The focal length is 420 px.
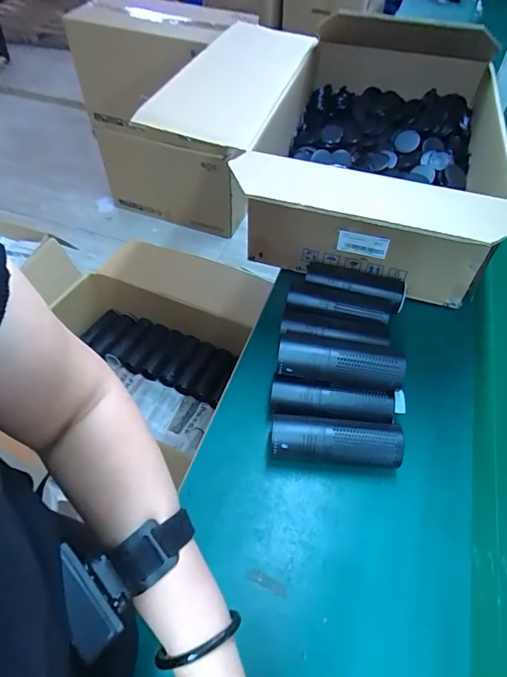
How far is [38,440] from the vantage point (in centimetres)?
31.0

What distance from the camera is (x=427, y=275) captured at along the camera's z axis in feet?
2.305

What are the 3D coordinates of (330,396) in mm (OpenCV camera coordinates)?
(103, 77, 561)

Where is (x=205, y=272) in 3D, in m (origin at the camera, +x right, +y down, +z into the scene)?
(-0.144, -0.199, 1.255)

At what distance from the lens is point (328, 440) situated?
0.528 meters

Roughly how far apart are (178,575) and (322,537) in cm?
25.2

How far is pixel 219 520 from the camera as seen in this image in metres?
0.509

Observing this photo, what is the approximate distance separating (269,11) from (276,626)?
2.362m

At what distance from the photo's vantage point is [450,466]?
0.550 m

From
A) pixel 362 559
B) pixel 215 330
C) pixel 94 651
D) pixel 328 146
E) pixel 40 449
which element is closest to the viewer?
pixel 94 651

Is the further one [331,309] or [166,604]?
[331,309]

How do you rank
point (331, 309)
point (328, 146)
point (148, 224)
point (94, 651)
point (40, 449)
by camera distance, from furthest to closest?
point (148, 224), point (328, 146), point (331, 309), point (40, 449), point (94, 651)

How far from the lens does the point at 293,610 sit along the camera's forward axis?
0.452m

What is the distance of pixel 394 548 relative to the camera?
0.488m

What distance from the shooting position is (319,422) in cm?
53.8

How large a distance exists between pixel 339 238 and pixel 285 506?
1.371 feet

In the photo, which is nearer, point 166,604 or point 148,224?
point 166,604

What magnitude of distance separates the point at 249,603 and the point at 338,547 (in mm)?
115

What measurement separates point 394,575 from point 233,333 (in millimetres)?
806

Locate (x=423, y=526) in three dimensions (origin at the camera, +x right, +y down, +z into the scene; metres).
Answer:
(0.201, 0.222, 0.500)

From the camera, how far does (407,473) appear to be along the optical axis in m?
0.539

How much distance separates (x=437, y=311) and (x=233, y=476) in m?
0.451

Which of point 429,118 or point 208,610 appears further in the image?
point 429,118
